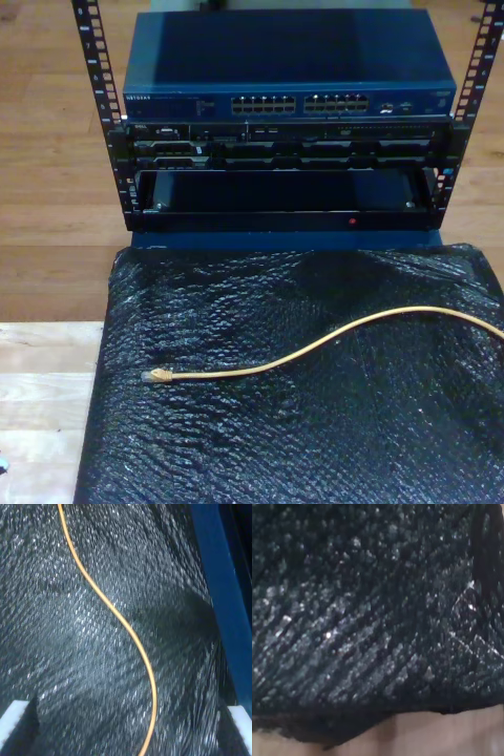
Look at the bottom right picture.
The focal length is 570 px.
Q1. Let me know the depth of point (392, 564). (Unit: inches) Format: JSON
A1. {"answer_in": 10.8}

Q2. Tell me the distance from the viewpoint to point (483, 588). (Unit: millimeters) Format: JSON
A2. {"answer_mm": 279}

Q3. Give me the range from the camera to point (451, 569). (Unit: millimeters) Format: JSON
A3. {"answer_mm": 278}

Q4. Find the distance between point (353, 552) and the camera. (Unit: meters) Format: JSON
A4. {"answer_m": 0.273}

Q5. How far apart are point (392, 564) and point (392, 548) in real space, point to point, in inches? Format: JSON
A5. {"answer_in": 0.4}

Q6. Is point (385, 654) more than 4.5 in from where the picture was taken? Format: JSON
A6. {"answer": true}

